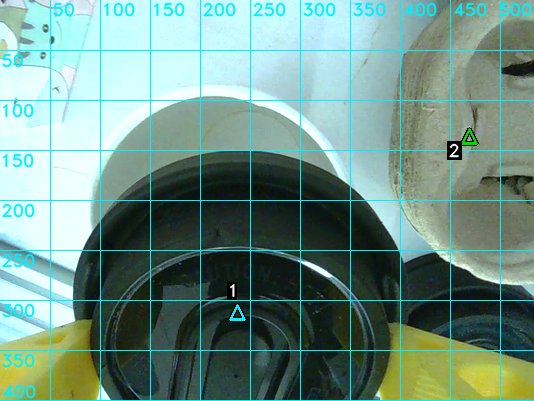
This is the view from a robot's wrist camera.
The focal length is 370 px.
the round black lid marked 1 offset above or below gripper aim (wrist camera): 15 millimeters up
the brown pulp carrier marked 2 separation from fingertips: 102 millimeters
